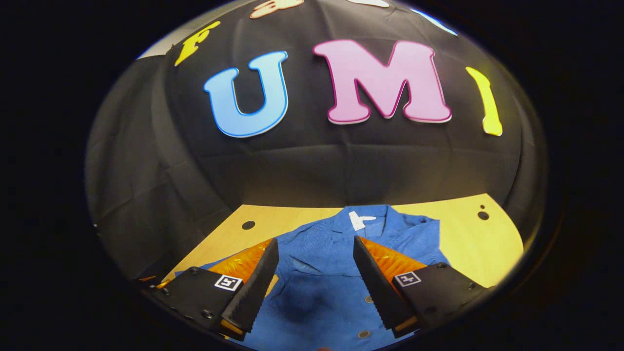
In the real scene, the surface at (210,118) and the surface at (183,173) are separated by 33.0 cm, point to point.
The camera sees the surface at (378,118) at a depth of 36.6 cm.
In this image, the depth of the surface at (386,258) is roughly 9.6 cm.
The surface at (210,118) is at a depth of 45.2 cm.
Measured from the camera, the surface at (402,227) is 36.9 cm away.
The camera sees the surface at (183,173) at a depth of 53.9 cm.
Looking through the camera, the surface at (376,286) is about 7.5 cm away.
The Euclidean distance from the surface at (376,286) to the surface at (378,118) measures 41.9 cm.
